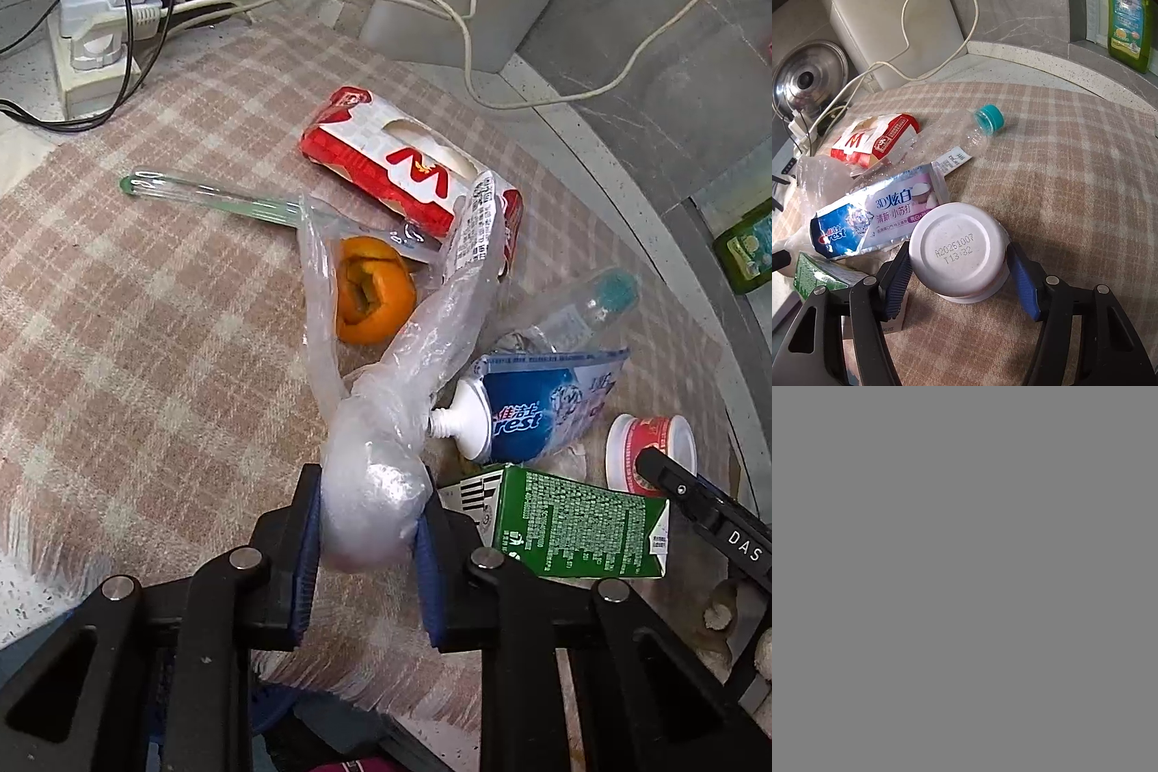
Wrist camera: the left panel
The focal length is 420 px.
Input: Range to the point at (157, 302)?
Output: 16.5 cm
Input: Which one is deeper in the image, the point at (489, 561) or the checked pink cloth near (89, 324)?
Output: The checked pink cloth near (89, 324)
Input: How far is the orange peel near (372, 289) from where the picture was taken?
Output: 18.5 cm
Input: How far off is the point at (377, 155) from whoever took this picture?
Output: 22.2 cm
Input: checking depth order, the point at (340, 277) or the point at (281, 161) nearer the camera?
Output: The point at (340, 277)
Input: From this vantage point, how far off is the point at (250, 502)?
Output: 15.8 cm
Input: The point at (445, 372) — depth?
Output: 14.7 cm
